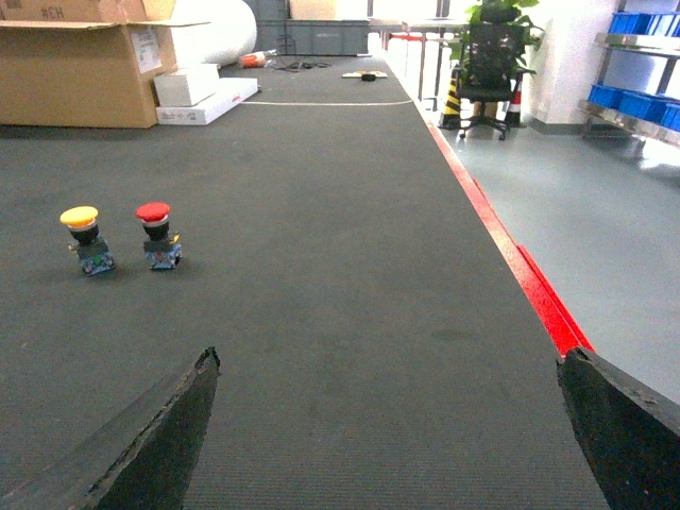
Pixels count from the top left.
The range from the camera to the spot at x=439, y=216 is 68.8 cm.
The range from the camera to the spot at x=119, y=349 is 41.0 cm.
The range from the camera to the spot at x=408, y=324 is 44.7 cm.
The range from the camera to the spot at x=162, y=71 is 118.0 cm.
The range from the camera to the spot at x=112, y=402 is 35.6 cm.
